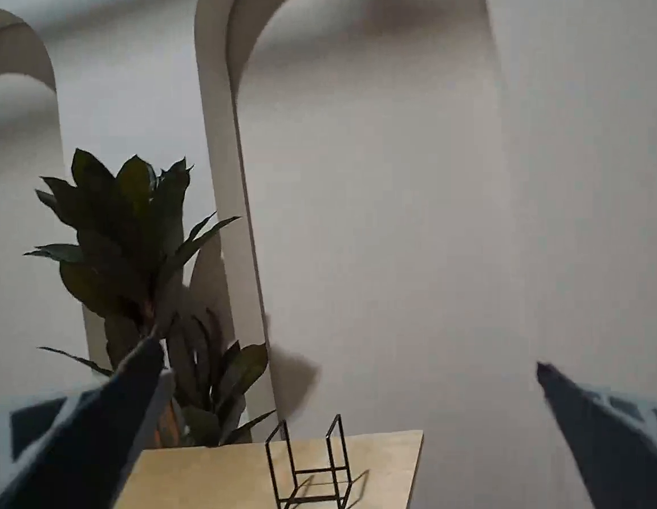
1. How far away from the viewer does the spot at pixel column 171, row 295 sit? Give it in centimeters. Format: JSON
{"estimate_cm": 154.3}
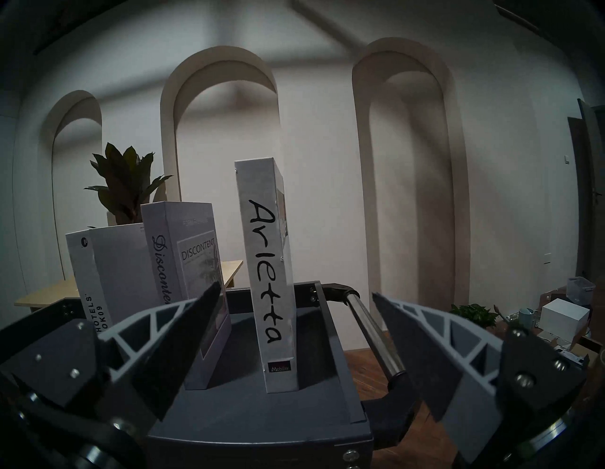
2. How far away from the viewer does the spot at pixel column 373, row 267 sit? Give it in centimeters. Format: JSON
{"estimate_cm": 174.1}
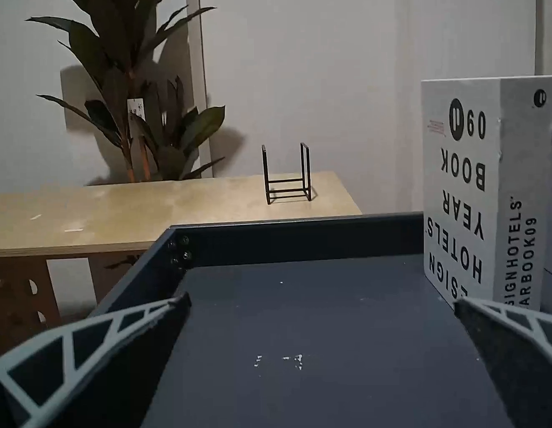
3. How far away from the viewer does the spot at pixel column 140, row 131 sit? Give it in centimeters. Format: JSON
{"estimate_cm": 135.6}
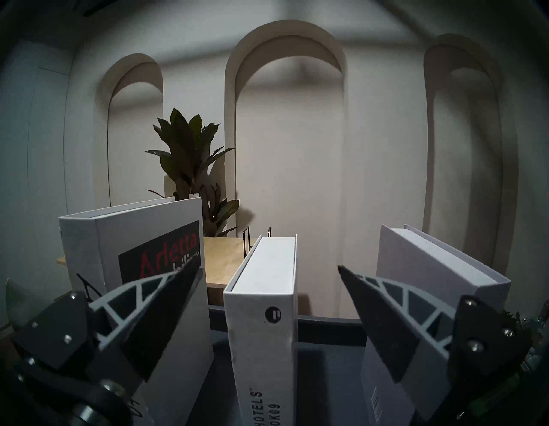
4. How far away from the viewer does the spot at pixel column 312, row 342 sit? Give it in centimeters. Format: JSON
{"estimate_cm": 36.6}
